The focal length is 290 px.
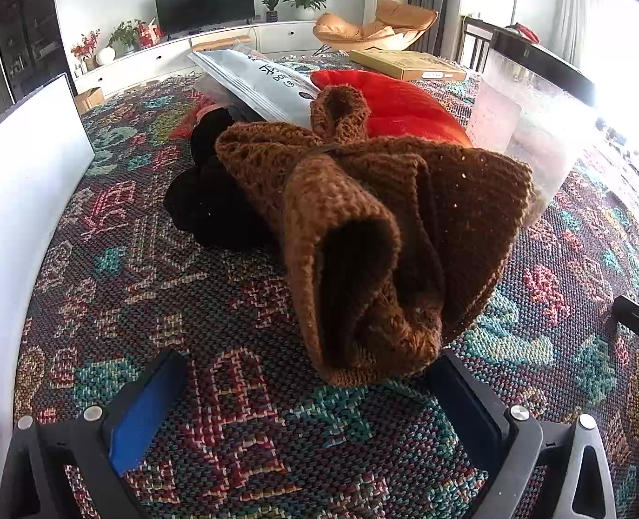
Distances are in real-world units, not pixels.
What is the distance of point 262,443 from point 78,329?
0.365ft

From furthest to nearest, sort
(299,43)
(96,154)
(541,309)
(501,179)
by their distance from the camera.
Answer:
(299,43) → (96,154) → (541,309) → (501,179)

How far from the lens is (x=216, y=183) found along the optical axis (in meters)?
0.122

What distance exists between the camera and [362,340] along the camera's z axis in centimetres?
7.7

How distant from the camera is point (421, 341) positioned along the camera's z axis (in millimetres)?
73

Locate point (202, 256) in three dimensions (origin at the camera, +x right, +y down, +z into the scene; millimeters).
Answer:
(-61, -2, 140)

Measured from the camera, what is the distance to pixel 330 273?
0.227ft

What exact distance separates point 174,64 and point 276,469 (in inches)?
108.52

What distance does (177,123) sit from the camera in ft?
0.789

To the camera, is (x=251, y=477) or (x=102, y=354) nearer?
(x=251, y=477)

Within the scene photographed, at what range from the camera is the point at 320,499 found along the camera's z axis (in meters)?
0.076

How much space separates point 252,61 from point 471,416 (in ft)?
0.586

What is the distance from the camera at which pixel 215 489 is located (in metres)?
0.075

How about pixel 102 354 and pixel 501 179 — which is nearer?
pixel 501 179

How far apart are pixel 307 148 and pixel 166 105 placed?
303 mm

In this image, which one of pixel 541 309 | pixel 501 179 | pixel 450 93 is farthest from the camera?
pixel 450 93

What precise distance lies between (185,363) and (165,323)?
23 millimetres

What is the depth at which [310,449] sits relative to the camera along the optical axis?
89 mm

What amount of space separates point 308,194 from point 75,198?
233mm

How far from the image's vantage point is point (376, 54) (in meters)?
0.372

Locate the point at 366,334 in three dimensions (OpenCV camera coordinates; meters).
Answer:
(0.013, 0.020, 0.075)

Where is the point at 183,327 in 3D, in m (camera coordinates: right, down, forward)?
(-0.061, 0.030, 0.115)

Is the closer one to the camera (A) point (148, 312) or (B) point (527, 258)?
(A) point (148, 312)
